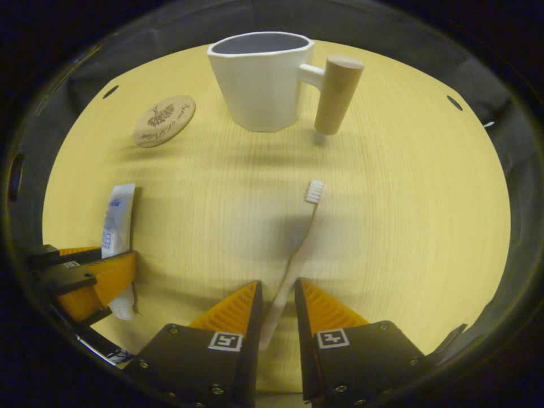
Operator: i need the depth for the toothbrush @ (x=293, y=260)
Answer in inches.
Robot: About 6 inches from the camera.
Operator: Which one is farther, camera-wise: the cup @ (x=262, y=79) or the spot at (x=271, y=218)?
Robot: Looks like the spot at (x=271, y=218).
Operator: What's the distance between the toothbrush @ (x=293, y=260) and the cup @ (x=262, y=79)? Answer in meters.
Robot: It comes to 0.16 meters.
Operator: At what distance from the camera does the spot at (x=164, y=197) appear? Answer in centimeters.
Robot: The spot at (x=164, y=197) sits about 16 centimeters away.
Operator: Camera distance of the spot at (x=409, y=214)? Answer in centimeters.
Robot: 15 centimeters.
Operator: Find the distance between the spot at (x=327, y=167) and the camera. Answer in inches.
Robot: It's 6 inches away.
